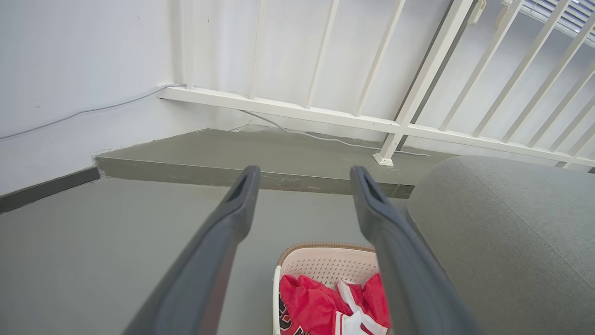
[INFO] pixel (472, 220) distance to camera: 47.9 centimeters
[INFO] farther one between pixel (312, 188) and pixel (95, 122): Pixel (312, 188)
[INFO] distance between pixel (341, 308) and pixel (312, 188): 39.7 centimeters
